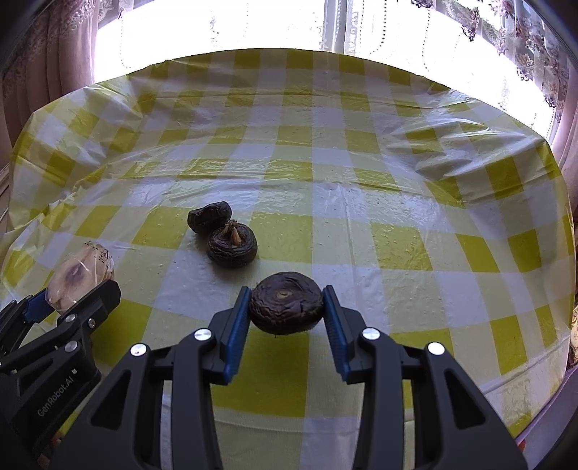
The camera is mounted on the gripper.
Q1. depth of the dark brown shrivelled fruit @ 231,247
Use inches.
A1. 6.1 inches.

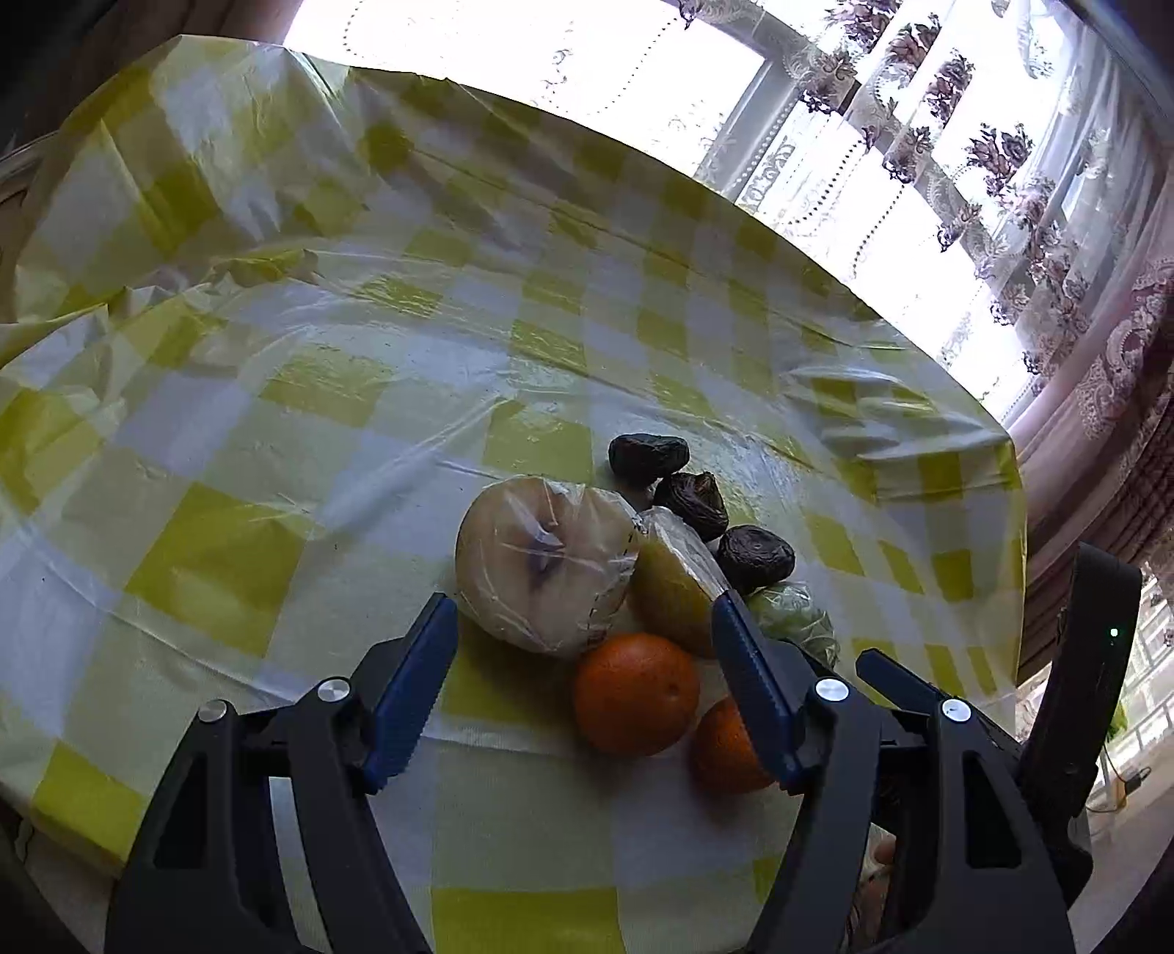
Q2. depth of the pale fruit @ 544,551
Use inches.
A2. 5.8 inches.

